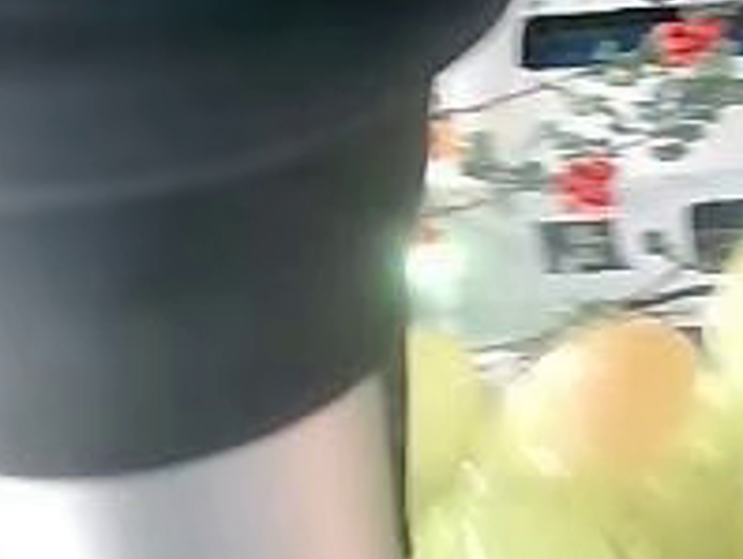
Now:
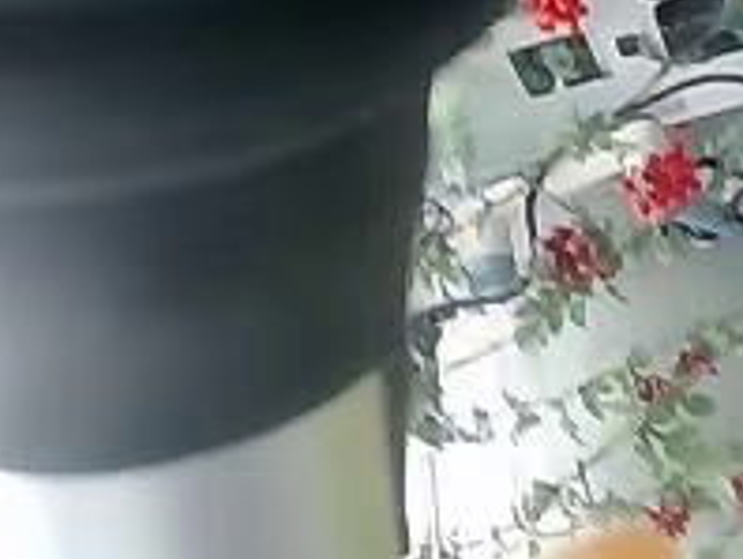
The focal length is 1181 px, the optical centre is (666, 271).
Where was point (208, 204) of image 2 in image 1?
on the gripper
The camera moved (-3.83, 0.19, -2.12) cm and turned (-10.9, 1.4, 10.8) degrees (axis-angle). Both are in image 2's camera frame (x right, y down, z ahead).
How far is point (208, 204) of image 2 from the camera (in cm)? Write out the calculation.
Same point in image 1: it moves with the camera, so can't triangulate
Depth ≈ 6.1 cm
